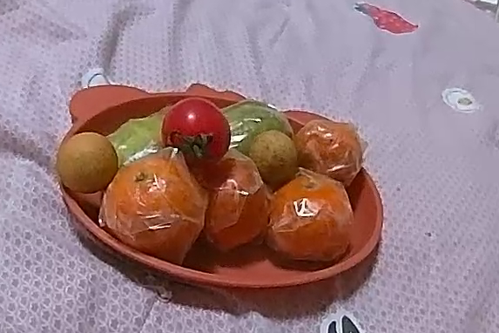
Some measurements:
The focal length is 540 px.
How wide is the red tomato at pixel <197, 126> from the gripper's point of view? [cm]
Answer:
2.9 centimetres
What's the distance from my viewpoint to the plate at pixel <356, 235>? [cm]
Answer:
24.7 centimetres
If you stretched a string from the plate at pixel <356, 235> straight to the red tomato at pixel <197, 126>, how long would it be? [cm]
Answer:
9.6 centimetres
